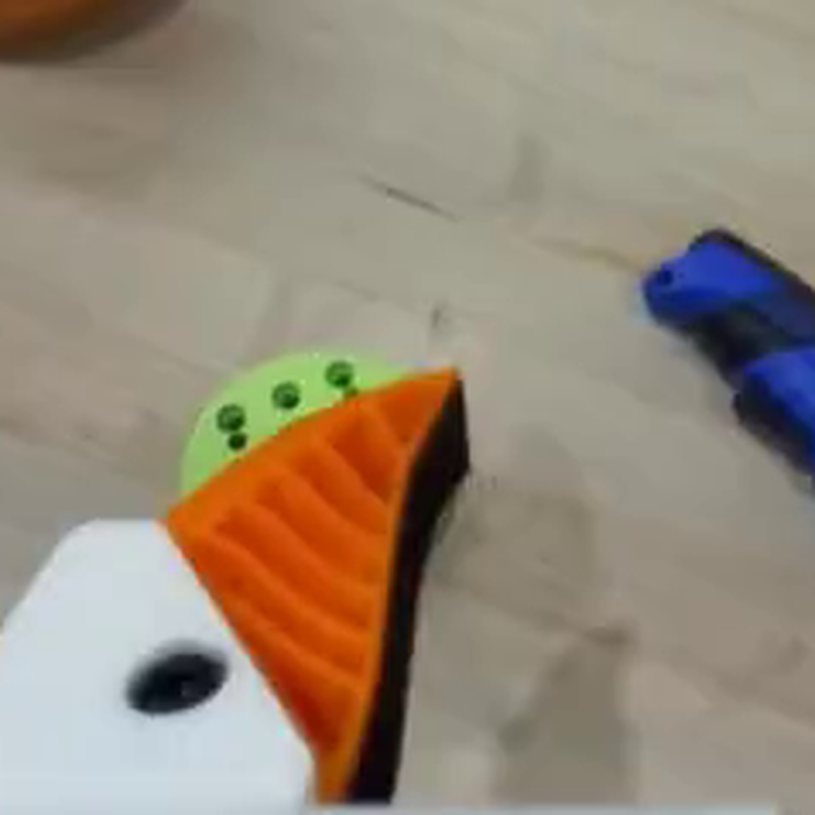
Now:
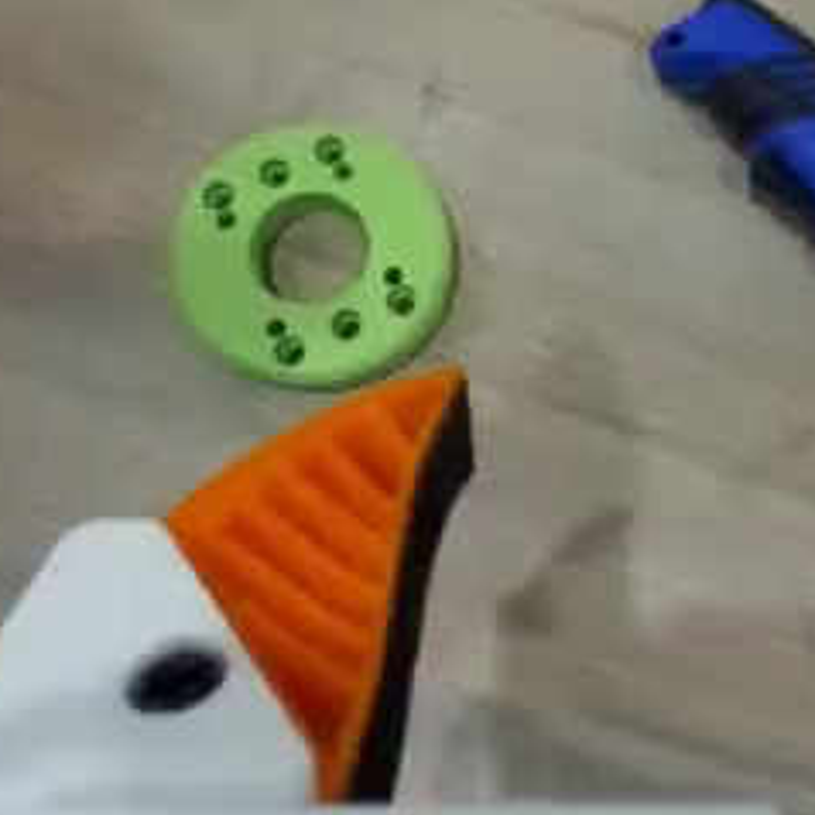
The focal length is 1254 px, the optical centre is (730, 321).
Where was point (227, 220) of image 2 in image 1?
[239, 443]
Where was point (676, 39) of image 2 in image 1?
[668, 276]
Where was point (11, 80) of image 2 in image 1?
[42, 308]
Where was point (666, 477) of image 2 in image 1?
[655, 697]
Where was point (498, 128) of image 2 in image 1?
[500, 354]
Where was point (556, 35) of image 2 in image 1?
[557, 268]
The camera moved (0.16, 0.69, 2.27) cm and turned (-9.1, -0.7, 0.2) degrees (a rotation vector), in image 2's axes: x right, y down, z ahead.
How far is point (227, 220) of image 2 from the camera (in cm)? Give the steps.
Same point in image 1: (239, 443)
Lens distortion: small
With the camera's turn undone = (239, 443) rotated by (9.1, 0.7, -0.2) degrees = (258, 245)
Parallax in x = 258 - 227 = 31 px
Pixels from centre = 258 - 730 = -472 px
Depth = (focal length * move right - pixels from centre * move ahead) / parallax = (1254 * 0.16 - (-472) * 2.27) / 31 = (200.64 - (-1071.44)) / 31 = 1272.08 / 31 = 41.0 cm
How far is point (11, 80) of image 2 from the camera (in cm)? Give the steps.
Same point in image 1: (42, 308)
Lens distortion: small
With the camera's turn undone = (42, 308) rotated by (9.1, 0.7, -0.2) degrees = (52, 110)
Parallax in x = 52 - 11 = 41 px
Pixels from centre = 52 - 730 = -678 px
Depth = (focal length * move right - pixels from centre * move ahead) / parallax = (1254 * 0.16 - (-678) * 2.27) / 41 = (200.64 - (-1539.06)) / 41 = 1739.7 / 41 = 42.4 cm
